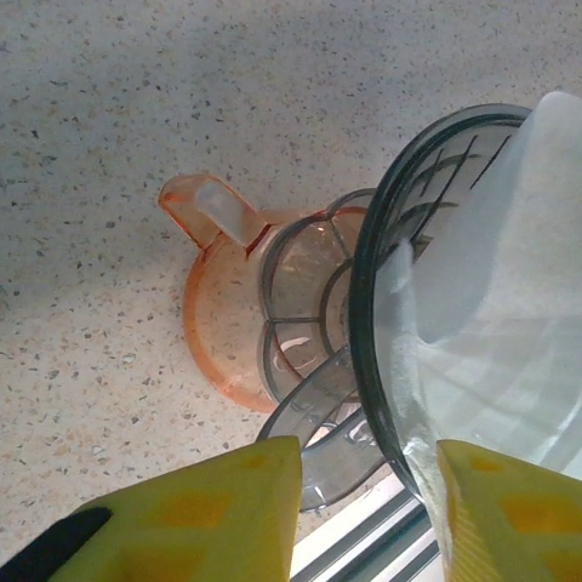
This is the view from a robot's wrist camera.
Looking at this photo, which side of the dripper at pixel (378, 267) holds the orange server at pixel (215, 340), right or left?
left
Using a camera frame where z increases straight out from the lens, is the z value of the orange server at pixel (215, 340) smaller than that of the dripper at pixel (378, 267)?
no
To separate the orange server at pixel (215, 340) from the dripper at pixel (378, 267) by inserting the gripper between them, on which side of the orange server at pixel (215, 340) does it enter in the image, right or left?
right
